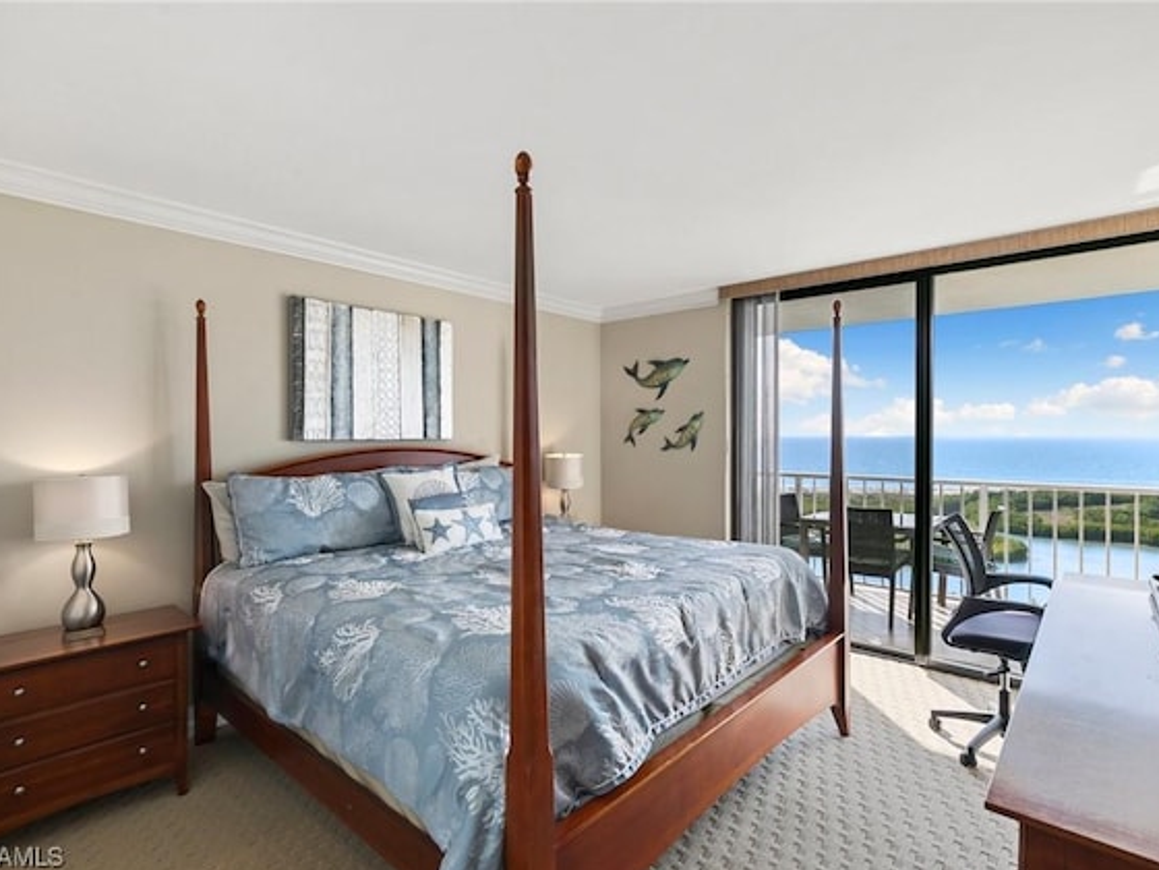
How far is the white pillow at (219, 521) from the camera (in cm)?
263.9
